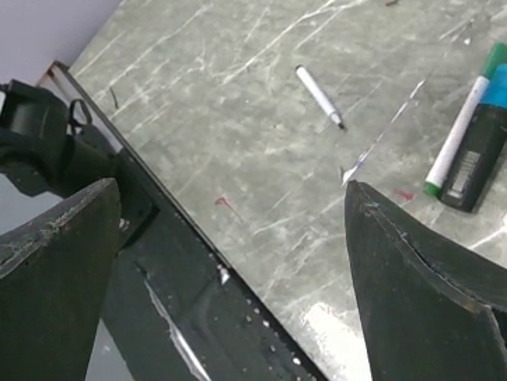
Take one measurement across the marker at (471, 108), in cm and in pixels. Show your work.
True size ~ 12.4 cm
Edge pixels: (427, 194), (505, 44)
Size in the image = sqrt((505 - 427)**2 + (194 - 44)**2) = 169 px
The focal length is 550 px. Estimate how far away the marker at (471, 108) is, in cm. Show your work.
Depth = focal length * true size / size in the image = 550 * 12.4 / 169 = 40.4 cm
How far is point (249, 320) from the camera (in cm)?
41.9
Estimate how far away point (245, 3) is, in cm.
61.7
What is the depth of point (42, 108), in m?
0.51
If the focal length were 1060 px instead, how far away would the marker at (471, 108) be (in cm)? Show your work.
Depth = focal length * true size / size in the image = 1060 * 12.4 / 169 = 77.8 cm
